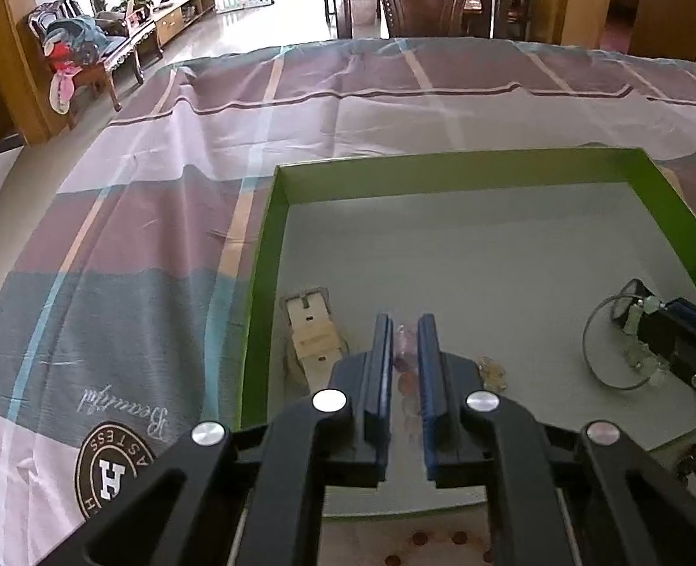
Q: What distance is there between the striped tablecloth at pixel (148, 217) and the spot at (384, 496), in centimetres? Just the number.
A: 31.0
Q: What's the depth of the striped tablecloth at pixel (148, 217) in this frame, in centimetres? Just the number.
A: 33.9
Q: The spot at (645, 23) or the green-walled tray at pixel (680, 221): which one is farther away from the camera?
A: spot at (645, 23)
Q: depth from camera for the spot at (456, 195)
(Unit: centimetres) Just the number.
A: 26.1
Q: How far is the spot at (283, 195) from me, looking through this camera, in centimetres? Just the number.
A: 25.5
